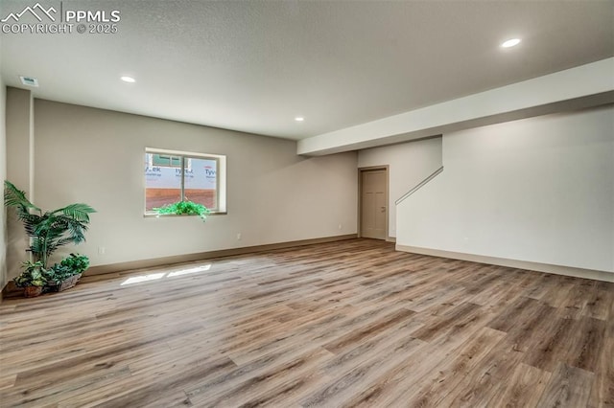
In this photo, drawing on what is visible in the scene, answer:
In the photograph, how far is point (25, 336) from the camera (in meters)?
2.53

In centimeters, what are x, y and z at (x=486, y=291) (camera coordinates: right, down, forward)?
(244, 119, 371)

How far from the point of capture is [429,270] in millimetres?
4801

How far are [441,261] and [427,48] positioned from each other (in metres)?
4.10

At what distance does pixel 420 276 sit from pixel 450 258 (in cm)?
179

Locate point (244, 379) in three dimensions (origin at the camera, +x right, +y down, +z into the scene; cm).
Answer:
(-44, 123, 190)

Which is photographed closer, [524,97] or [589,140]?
[524,97]

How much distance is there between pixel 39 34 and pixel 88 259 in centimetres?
325

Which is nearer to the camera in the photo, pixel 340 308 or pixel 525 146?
pixel 340 308

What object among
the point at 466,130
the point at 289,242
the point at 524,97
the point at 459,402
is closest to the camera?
the point at 459,402

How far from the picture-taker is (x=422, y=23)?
2402mm

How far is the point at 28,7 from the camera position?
7.23 ft

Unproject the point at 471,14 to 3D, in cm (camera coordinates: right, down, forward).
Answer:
(138, -159, 229)

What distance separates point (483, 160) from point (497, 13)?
3728 millimetres

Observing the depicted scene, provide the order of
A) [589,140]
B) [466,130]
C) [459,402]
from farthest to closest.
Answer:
[466,130] → [589,140] → [459,402]

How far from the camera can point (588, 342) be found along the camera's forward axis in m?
2.38

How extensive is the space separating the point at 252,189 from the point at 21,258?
155 inches

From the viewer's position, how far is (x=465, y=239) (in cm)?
561

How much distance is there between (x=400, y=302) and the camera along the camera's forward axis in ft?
10.9

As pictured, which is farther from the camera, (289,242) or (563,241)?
(289,242)

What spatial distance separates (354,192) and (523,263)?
475cm

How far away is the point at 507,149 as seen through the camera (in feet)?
16.8

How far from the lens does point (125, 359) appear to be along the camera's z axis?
7.07ft
